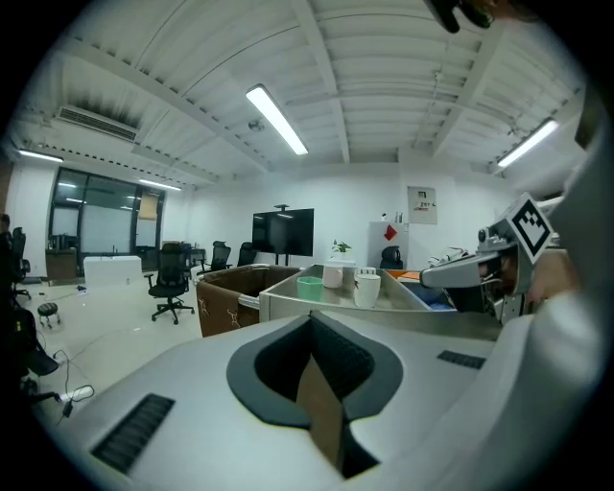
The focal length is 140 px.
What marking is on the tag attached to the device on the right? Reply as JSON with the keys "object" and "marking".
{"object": "tag", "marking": "black and white blocky square pattern"}
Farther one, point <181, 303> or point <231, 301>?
point <181, 303>
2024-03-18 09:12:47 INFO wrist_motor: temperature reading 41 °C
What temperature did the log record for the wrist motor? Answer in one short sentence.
The log recorded 41 °C for the wrist motor.
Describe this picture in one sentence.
A fisheye view from a gripper shows a white-walled office with rolling chairs, a large dark screen and, in front, a grey tray with a few cups near a brown bin.
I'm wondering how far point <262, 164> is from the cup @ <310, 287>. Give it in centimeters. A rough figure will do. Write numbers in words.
three hundred eleven centimetres
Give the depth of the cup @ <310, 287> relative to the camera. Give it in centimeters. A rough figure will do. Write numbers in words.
thirty-three centimetres
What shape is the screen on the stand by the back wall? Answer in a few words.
A wide rectangle.
